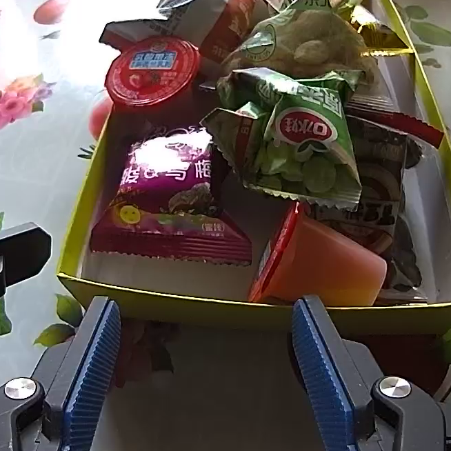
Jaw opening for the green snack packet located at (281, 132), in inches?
1.9 inches.
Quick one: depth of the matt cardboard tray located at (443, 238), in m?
0.160 metres.
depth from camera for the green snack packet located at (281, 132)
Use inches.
5.4 inches.
